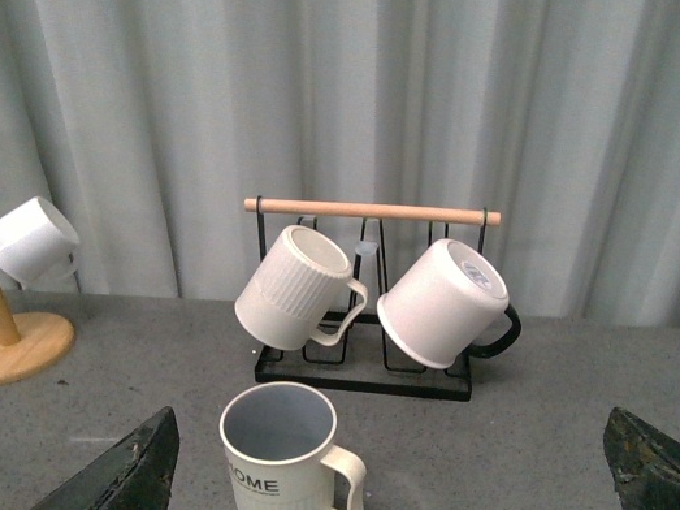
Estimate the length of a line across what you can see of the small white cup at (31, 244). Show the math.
True size ≈ 6.6 cm
Opposite edges: (12, 211), (46, 269)
Size in pixels = √((46 − 12)² + (269 − 211)²) = 67 px
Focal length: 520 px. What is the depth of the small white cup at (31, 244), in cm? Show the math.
Distance from the camera = focal length × true size ÷ size in pixels = 520 × 6.6 ÷ 67 = 51.2 cm
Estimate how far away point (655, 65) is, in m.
0.550
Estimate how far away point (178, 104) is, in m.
0.583
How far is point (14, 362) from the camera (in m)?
0.566
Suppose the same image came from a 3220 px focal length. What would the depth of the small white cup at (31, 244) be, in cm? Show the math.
Distance from the camera = focal length × true size ÷ size in pixels = 3220 × 6.6 ÷ 67 = 317.2 cm
